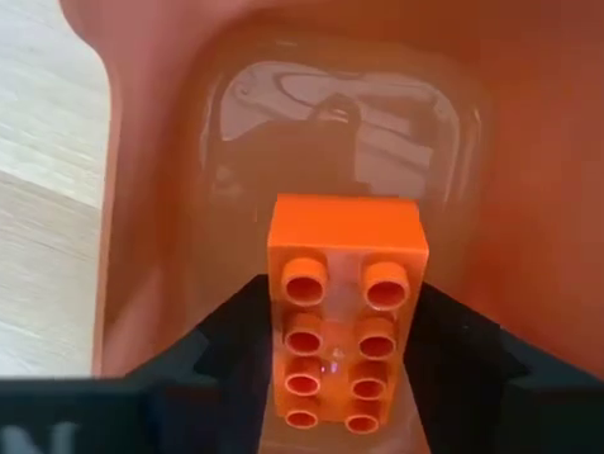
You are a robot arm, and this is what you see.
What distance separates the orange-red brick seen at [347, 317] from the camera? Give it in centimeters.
9.1
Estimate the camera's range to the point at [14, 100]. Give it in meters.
0.124
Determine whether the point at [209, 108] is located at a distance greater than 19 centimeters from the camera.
No
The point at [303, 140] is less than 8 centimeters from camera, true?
No
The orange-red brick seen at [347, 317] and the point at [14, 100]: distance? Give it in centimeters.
12.0
